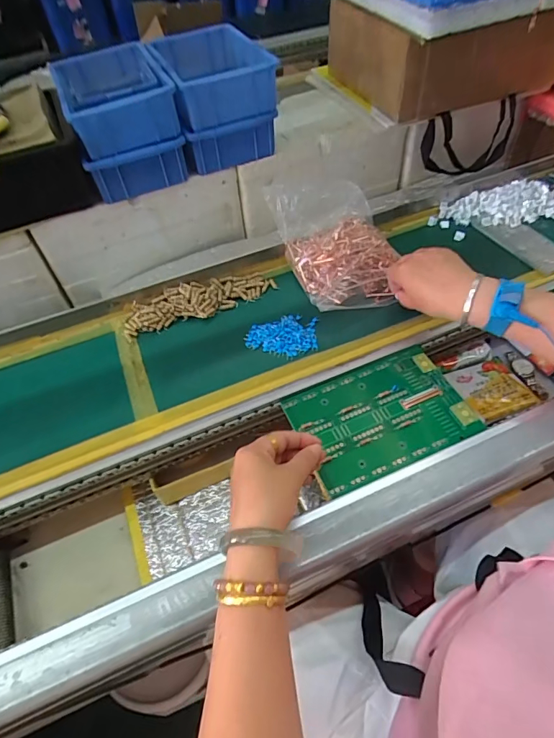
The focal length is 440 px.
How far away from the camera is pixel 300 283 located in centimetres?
57.9

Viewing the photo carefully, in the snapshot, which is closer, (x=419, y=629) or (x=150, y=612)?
(x=150, y=612)

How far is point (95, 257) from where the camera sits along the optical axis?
25.21 inches

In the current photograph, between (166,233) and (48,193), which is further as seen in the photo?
(166,233)

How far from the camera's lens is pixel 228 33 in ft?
2.102

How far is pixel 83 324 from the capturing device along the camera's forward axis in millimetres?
549

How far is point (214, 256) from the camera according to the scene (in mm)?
690

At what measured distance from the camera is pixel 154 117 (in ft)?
1.756

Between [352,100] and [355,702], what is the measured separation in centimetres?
81.3

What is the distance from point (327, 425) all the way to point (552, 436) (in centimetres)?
22.1

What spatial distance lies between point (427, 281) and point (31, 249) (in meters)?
0.511

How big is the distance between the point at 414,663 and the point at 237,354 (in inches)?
13.74

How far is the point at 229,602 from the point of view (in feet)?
0.979

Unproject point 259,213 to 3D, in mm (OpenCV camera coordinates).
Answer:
(-28, -249, 702)

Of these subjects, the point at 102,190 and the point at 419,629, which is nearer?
the point at 419,629

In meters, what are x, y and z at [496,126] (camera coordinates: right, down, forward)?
(0.361, -0.399, 0.722)

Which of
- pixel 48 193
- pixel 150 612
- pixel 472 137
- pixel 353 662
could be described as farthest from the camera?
pixel 472 137

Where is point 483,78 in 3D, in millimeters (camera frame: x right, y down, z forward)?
(295, -414, 625)

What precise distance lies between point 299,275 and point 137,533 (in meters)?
0.372

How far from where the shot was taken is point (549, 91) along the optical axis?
720mm

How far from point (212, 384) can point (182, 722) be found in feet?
2.783

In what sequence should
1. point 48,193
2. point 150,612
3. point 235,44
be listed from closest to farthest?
point 150,612 → point 48,193 → point 235,44

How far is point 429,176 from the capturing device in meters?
0.766
